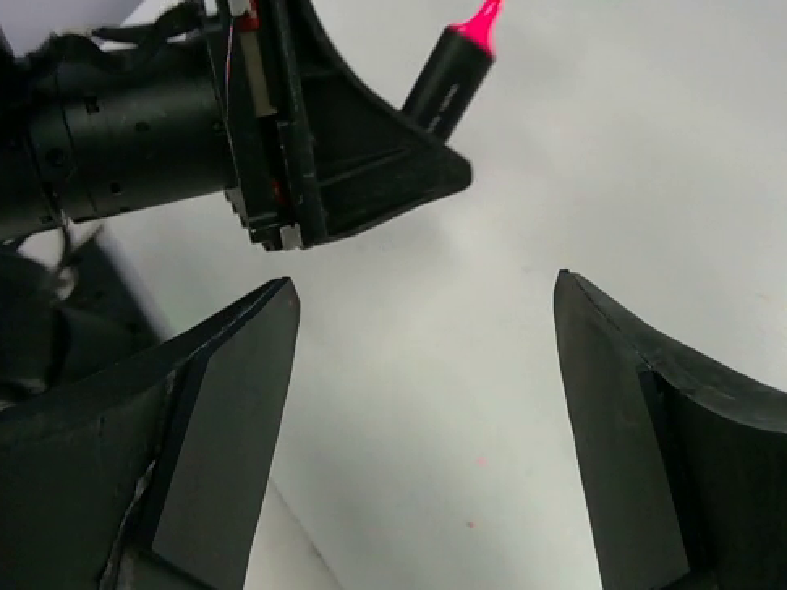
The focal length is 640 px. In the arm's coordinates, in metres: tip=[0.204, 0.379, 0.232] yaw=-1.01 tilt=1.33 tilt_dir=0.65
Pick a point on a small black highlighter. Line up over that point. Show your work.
Small black highlighter: pixel (460, 62)
Going straight down, the gripper lands at: (578, 406)
Error right in the image ≈ -0.014 m
Error up in the image ≈ 0.123 m
Image right, in the arm's axes = (cos(yaw), sin(yaw)) = (cos(-1.01), sin(-1.01)) = (0.532, -0.847)
Image up, in the arm's axes = (-sin(yaw), cos(yaw)) = (0.847, 0.532)
Move = error right * image right + error up * image up = -0.014 * (0.532, -0.847) + 0.123 * (0.847, 0.532) = (0.097, 0.077) m
Goal = tip + move = (0.204, 0.379) + (0.097, 0.077) = (0.301, 0.456) m
Length of the move = sqrt(0.097^2 + 0.077^2) = 0.124 m
Lined up before the move (within 0.02 m)? 0.124 >= 0.02, so no
